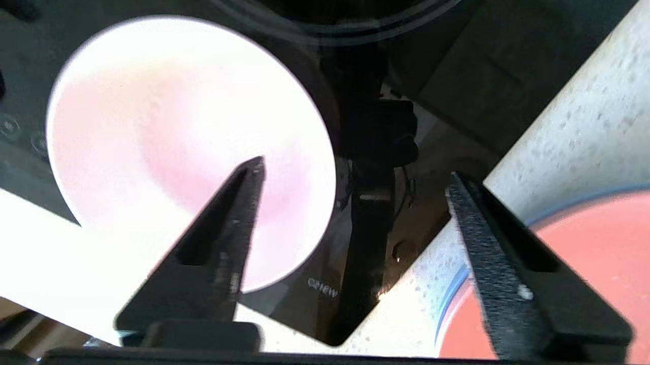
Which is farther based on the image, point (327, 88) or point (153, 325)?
point (327, 88)

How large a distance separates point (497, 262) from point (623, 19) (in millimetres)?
175

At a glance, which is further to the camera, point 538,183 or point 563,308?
point 538,183

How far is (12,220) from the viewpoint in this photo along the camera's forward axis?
0.210 metres

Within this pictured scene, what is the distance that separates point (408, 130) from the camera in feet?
0.611

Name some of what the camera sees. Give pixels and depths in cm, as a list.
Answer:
- salmon-pink plate (584, 253): 20.7 cm
- pale pink bowl (177, 126): 17.8 cm

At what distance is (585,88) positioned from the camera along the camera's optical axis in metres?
0.177

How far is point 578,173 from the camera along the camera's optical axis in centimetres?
18.7

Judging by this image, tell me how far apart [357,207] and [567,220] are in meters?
0.118

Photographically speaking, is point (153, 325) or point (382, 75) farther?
point (382, 75)

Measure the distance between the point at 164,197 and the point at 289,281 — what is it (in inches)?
3.76

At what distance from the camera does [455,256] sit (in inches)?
8.32

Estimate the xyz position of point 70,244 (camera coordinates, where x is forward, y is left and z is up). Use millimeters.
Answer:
(219, 171, -38)

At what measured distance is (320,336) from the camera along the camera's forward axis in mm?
237

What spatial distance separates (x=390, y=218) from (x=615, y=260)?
153mm

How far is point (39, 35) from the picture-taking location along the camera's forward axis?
0.550ft

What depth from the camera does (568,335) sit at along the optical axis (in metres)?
0.064

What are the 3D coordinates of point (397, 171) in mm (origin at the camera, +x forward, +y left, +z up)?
(194, -42, 9)
